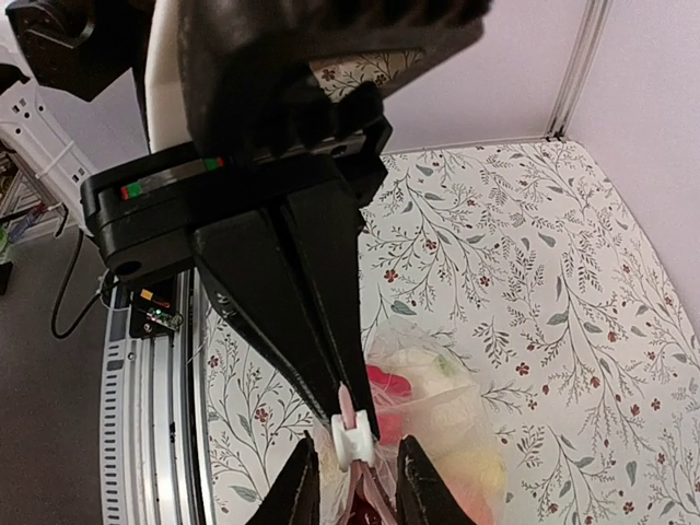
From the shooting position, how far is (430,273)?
0.485m

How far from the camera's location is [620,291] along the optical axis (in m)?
0.449

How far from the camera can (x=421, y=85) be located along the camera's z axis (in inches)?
22.29

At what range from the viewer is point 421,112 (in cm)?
60.9

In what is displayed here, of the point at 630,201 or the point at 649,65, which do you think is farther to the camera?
the point at 630,201

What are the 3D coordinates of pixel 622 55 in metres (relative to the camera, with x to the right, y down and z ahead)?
(0.457, -0.345, 0.446)

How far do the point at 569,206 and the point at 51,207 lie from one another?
945 millimetres

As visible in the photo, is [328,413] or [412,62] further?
[328,413]

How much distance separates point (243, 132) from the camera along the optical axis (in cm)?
6.0

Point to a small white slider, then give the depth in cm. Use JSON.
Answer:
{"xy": [352, 443], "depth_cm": 9.4}

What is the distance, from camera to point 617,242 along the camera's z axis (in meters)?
0.497

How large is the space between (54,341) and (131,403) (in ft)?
0.639

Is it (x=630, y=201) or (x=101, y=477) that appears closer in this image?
(x=101, y=477)

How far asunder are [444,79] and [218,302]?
574 mm

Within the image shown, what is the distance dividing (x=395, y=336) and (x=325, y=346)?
13.82 inches

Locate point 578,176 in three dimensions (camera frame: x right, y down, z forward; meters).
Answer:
(0.410, -0.151, 0.579)

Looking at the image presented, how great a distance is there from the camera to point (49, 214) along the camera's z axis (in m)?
0.594

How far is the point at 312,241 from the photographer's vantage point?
10.0 centimetres
